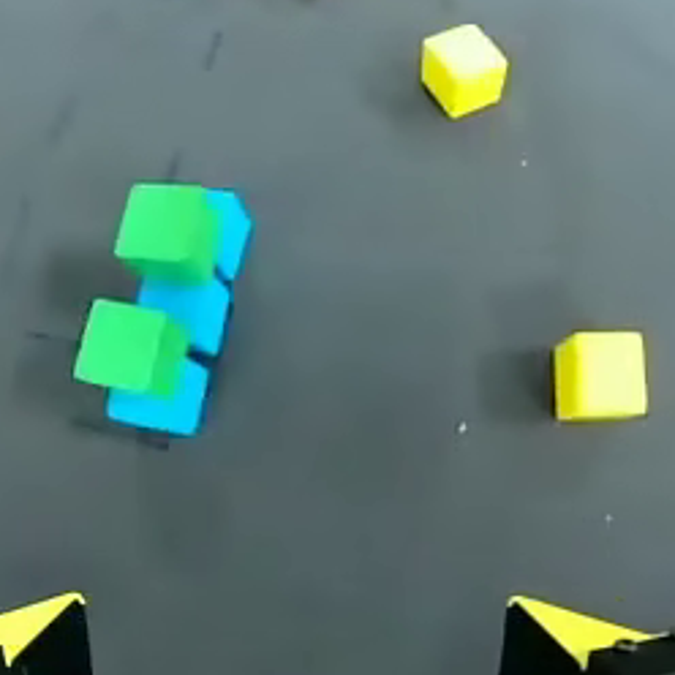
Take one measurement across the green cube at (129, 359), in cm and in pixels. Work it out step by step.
Physical size ≈ 2.9 cm
Edge pixels: (123, 389), (142, 309)
Apparent size = sqrt((142 - 123)^2 + (389 - 309)^2) = 82 px
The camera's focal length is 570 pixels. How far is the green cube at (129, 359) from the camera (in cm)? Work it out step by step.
Depth = focal length * physical size / apparent size = 570 * 2.9 / 82 = 20.2 cm
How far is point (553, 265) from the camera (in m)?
0.233
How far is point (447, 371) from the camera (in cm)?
23.5
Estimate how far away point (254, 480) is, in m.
0.242
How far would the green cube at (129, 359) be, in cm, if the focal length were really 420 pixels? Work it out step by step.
Depth = focal length * physical size / apparent size = 420 * 2.9 / 82 = 14.9 cm
